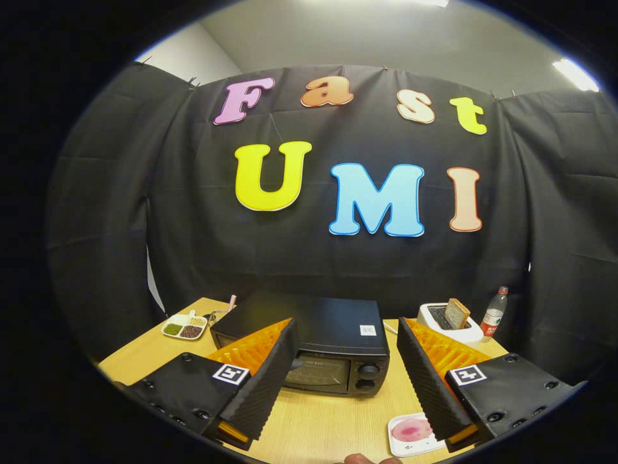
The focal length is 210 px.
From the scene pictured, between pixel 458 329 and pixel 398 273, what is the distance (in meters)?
0.383

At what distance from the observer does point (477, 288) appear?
0.625 m

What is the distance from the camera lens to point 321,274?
2.453 ft

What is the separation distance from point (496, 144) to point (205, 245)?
1434 millimetres

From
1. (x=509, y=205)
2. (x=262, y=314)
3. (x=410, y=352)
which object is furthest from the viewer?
(x=509, y=205)

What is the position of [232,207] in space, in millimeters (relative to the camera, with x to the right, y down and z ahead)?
(-318, -114, 801)

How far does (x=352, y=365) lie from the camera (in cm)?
25.8

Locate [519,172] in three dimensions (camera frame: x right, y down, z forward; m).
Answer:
(0.934, -0.337, 0.530)

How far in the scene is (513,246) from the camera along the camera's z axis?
1.854 ft

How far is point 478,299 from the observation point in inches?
24.52

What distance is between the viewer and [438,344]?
8.3 cm

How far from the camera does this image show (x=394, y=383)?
1.080 feet

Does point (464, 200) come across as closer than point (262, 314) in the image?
No

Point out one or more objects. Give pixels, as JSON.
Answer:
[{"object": "wooden counter", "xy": [315, 426]}]

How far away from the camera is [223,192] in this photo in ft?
2.645

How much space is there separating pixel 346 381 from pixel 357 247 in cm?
52.8

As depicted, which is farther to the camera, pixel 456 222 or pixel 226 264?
pixel 226 264

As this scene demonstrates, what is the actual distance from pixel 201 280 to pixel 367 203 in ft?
2.656
